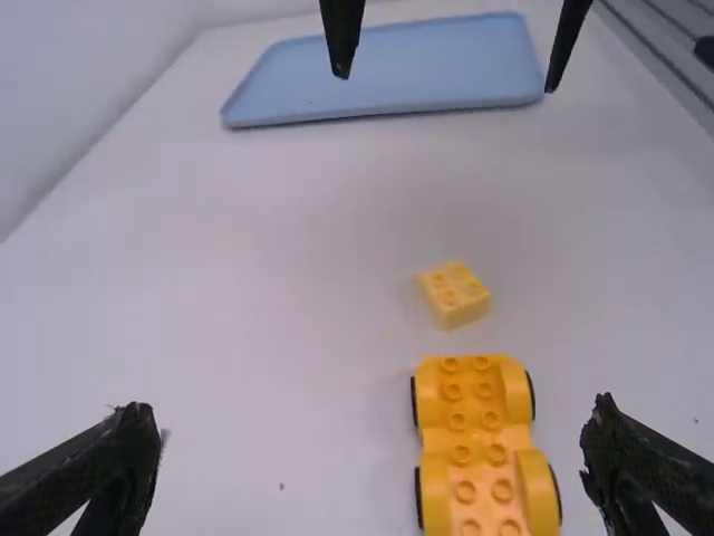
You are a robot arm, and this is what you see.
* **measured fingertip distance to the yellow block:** 18.3cm
